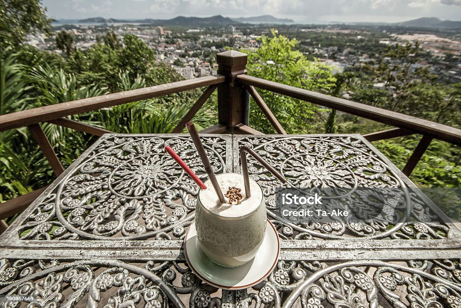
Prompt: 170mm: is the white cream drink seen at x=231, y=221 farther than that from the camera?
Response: yes

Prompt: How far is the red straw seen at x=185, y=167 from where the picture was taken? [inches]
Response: 11.8

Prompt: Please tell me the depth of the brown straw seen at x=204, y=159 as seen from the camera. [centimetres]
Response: 28.8

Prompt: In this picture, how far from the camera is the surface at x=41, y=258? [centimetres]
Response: 41.2

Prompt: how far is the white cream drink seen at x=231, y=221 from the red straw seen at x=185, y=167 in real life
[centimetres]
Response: 8.6

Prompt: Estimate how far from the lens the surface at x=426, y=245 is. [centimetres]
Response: 43.6

